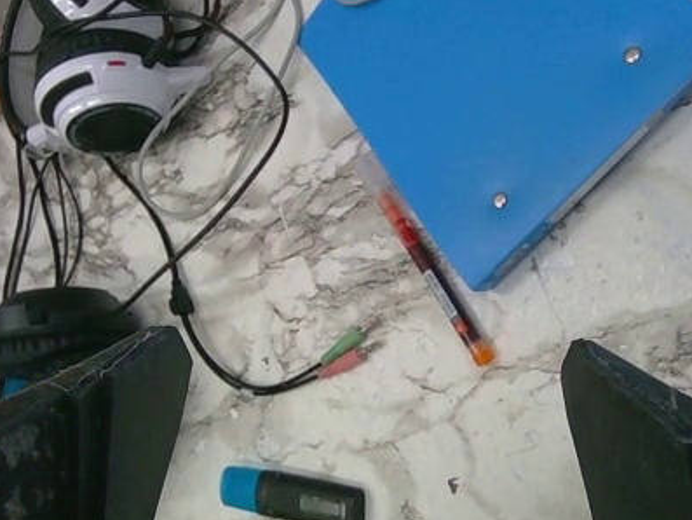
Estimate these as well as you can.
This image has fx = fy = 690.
Which half of the photo would a careless crop have to discard to lose the part of the plain blue board located at (487, 86), left or right?
right
To blur out the white-and-black headphones for privacy, which half of the image should I blur, right or left?
left
